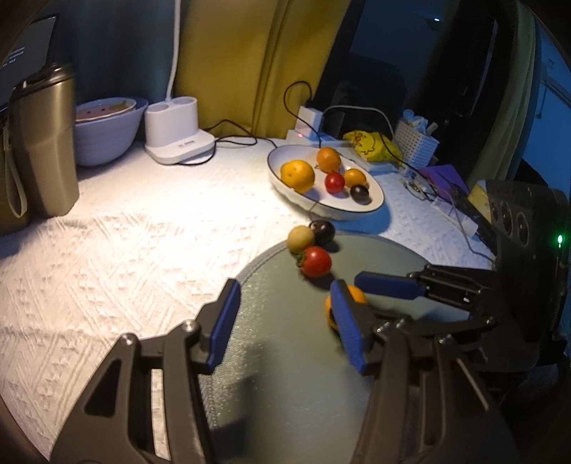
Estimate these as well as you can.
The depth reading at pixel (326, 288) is 0.188 metres.
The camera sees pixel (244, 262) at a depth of 0.189 metres.
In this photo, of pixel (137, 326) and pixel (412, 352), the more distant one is pixel (137, 326).
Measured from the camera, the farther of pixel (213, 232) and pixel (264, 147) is pixel (264, 147).
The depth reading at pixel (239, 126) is 0.391 metres.
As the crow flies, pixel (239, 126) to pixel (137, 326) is 0.386 metres.
